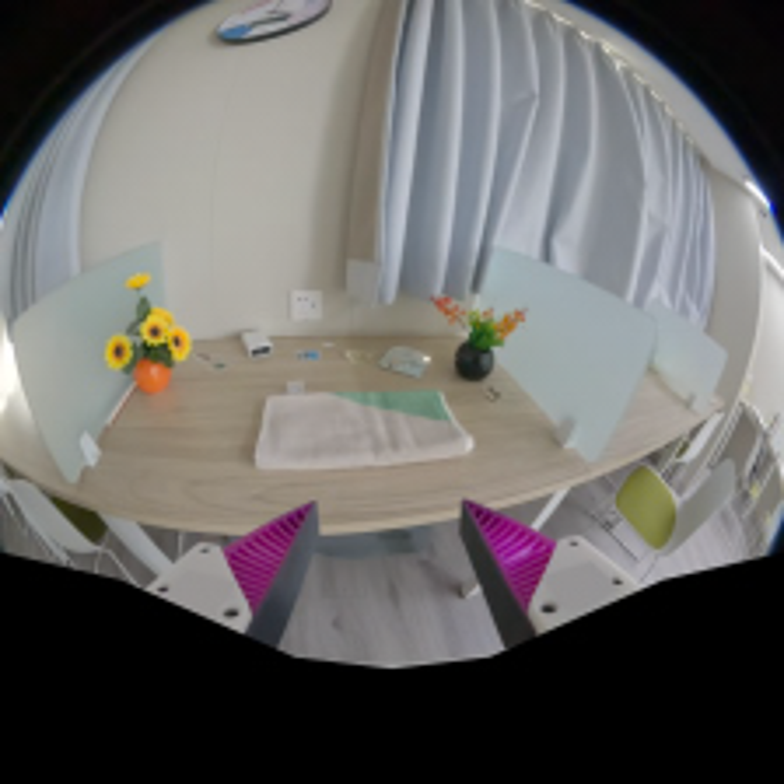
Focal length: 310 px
### Between the pale grey-white towel at (362, 428) and the round wooden table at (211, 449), how far is it? Tell me briefly.
Around 272 mm.

### Please estimate the real-world length of the pale grey-white towel, taking its longest visible dimension. Answer in a sentence.
It measures roughly 367 mm.

